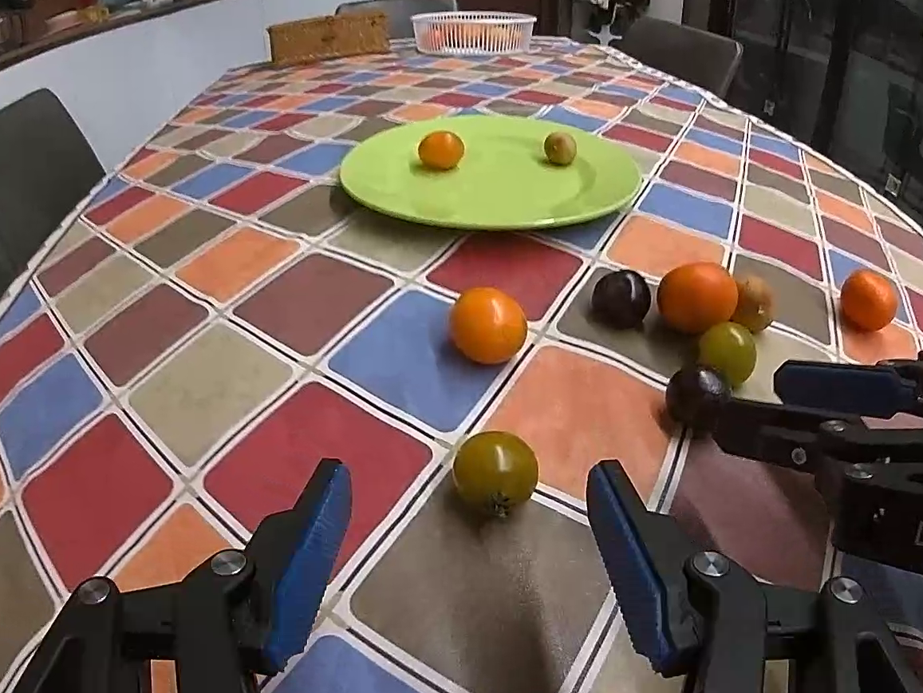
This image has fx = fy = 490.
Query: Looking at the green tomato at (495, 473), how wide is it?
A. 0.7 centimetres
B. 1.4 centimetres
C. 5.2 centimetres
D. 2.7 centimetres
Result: D.
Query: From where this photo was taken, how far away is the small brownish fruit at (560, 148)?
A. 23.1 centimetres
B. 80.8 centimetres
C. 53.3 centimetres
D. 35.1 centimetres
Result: D.
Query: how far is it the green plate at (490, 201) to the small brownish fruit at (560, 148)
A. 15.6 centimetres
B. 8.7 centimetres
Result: B.
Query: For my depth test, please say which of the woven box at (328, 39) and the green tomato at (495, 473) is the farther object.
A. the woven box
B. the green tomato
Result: A.
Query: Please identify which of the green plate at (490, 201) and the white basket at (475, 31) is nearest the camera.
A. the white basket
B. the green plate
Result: B.
